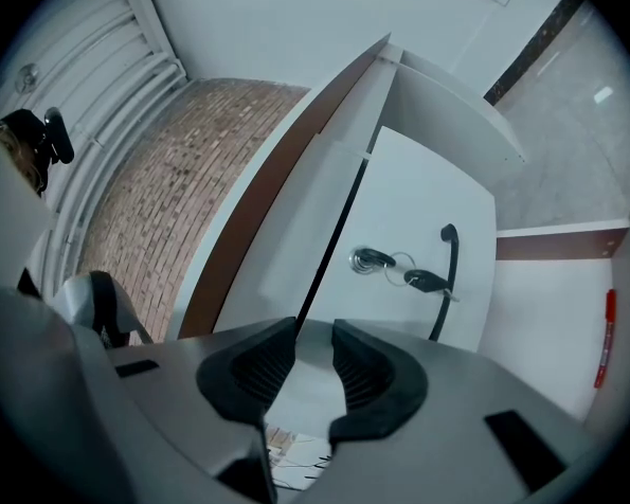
I'd like to know the distance between the surface at (187, 264) and the surface at (286, 192).
78.6 centimeters.
The surface at (211, 162) — depth?
76.0 centimeters.
So how far away from us is the surface at (286, 192) in this picture?
18.3 centimeters.
distance from the surface at (175, 229) to the surface at (252, 213)?
88.4 centimeters.
Please identify which of the surface at (369, 273) and the surface at (340, 158) is nearest the camera.
The surface at (369, 273).
Could you work out the distance between the surface at (340, 158) and the surface at (211, 162)?
94.3 centimeters.
